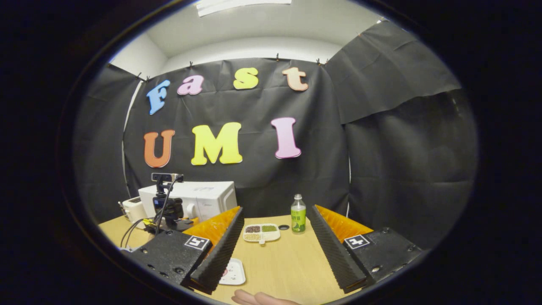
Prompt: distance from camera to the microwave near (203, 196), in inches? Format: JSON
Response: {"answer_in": 15.8}

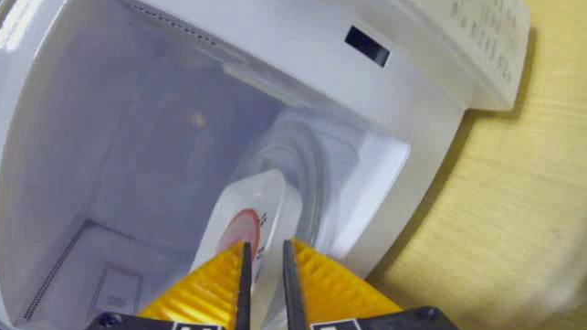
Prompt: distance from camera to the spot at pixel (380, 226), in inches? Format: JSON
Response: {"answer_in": 6.0}

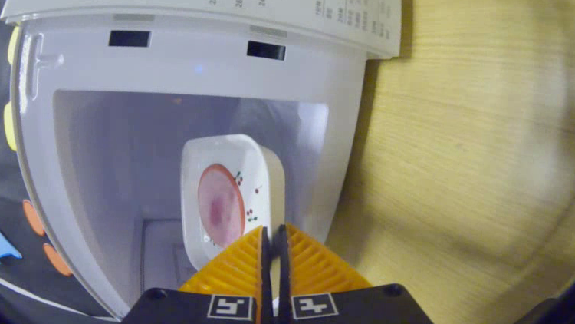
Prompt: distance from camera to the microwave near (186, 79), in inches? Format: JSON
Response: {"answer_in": 4.5}

